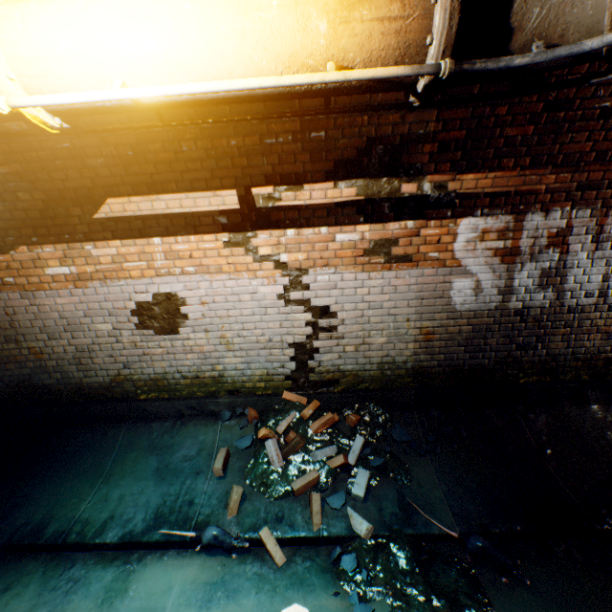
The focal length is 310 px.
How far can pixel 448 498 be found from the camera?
121 inches

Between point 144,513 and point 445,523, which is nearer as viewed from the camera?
point 445,523

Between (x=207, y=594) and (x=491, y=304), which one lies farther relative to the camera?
(x=491, y=304)

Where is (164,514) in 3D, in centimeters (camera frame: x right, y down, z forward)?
(-144, 213, 311)

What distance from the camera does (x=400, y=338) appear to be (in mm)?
3816

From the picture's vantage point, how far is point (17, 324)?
385cm

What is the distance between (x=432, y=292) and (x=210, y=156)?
284cm

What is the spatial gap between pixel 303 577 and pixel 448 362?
276cm

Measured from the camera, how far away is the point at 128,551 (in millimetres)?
2926

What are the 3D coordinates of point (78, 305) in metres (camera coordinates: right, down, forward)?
(-2.79, -0.01, 3.75)

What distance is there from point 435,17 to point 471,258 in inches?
104

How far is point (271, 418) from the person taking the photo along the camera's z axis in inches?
152

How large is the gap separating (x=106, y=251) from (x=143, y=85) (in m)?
2.58

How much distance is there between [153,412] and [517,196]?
506 cm

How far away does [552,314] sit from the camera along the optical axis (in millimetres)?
3682

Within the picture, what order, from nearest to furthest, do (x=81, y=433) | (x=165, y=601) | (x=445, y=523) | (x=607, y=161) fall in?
1. (x=165, y=601)
2. (x=445, y=523)
3. (x=607, y=161)
4. (x=81, y=433)

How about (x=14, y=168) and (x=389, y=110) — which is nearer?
(x=389, y=110)

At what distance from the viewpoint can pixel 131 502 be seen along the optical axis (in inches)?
129

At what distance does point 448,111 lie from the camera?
2.78m

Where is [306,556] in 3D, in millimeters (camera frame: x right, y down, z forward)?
(4, 2278, 2787)

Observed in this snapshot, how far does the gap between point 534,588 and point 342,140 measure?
4154mm

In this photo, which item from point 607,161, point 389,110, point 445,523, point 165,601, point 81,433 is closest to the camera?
point 389,110

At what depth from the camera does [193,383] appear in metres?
4.07
